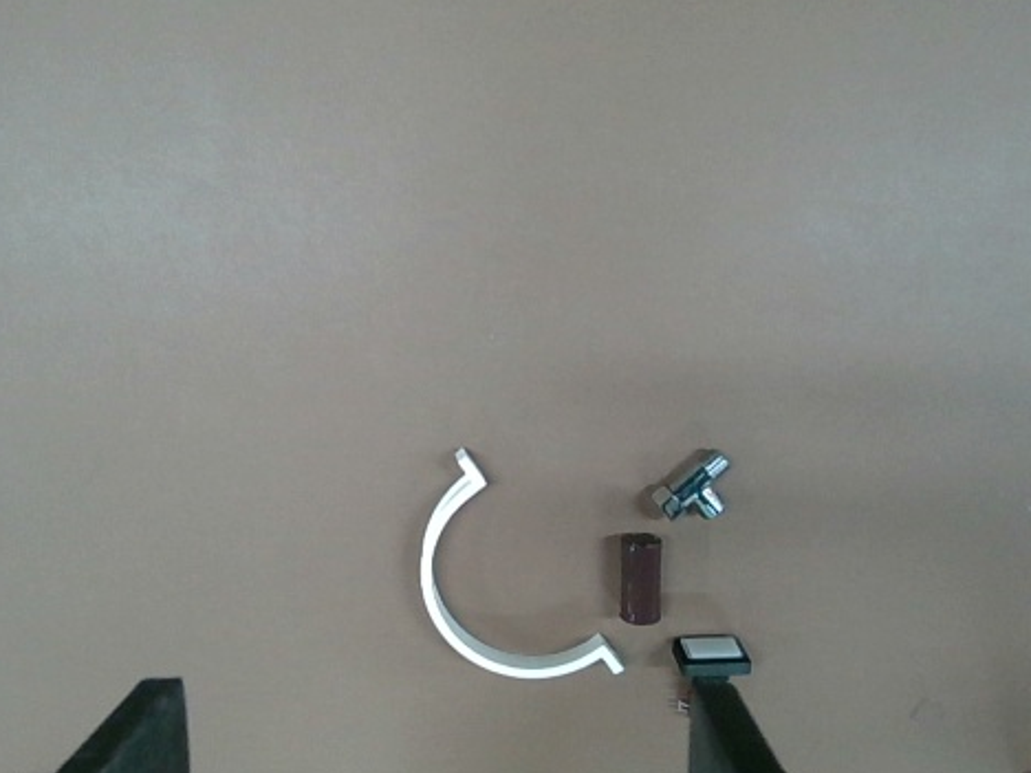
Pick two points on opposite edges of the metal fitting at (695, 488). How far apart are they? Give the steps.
True size ≈ 4.1 cm
Endpoints: (683, 470), (713, 516)
Apparent size = sqrt((713 - 683)^2 + (516 - 470)^2) = 55 px
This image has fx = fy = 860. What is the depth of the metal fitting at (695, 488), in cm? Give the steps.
Distance = focal length * true size / apparent size = 860 * 4.1 / 55 = 64.1 cm
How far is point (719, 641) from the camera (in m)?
0.63
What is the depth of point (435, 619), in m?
0.61
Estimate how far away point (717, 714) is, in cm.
13.5
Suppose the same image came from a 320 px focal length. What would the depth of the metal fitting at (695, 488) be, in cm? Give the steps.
Distance = focal length * true size / apparent size = 320 * 4.1 / 55 = 23.9 cm
